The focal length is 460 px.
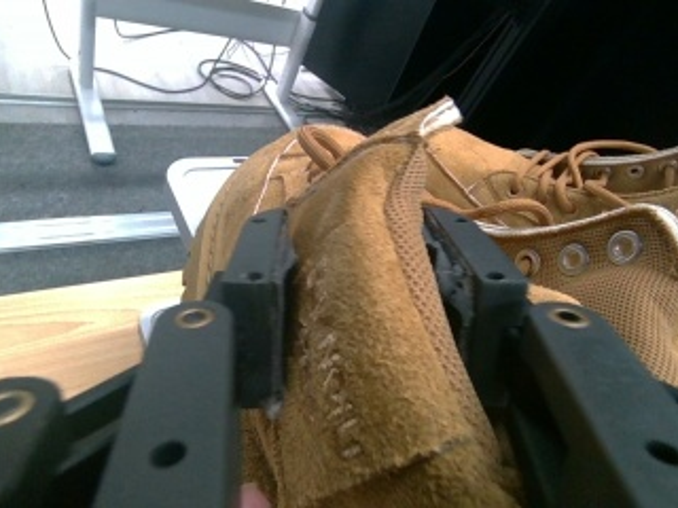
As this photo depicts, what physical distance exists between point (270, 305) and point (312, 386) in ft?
0.052

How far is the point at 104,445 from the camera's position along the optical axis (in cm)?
6.2

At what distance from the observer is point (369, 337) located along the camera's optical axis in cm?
7.7

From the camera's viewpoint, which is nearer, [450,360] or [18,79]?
[450,360]

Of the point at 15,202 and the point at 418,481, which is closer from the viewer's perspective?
the point at 418,481

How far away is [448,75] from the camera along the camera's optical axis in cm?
149.1

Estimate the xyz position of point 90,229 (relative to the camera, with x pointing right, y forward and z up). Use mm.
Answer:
(-642, 1157, 63)

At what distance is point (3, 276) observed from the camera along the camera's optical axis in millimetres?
988

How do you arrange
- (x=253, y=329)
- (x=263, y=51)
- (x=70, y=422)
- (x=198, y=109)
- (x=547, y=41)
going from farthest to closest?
1. (x=263, y=51)
2. (x=198, y=109)
3. (x=547, y=41)
4. (x=253, y=329)
5. (x=70, y=422)

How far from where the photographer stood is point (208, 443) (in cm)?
5.2

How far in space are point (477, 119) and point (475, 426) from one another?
4.834 ft

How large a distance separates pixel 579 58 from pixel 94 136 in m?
1.411

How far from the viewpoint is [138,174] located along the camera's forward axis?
4.438 ft

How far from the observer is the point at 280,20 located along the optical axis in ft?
5.440

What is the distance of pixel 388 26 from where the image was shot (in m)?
1.578

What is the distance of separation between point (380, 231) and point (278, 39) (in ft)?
5.996

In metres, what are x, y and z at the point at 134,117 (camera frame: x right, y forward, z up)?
(-0.686, 1.509, 0.458)

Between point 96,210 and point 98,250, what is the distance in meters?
0.138

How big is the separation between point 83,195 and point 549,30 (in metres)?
1.329

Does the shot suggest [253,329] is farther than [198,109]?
No

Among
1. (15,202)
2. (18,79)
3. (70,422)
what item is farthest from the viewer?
(18,79)

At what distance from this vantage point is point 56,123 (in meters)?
1.341

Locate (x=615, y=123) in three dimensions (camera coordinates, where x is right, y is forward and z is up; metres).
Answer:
(0.725, 1.218, 0.342)
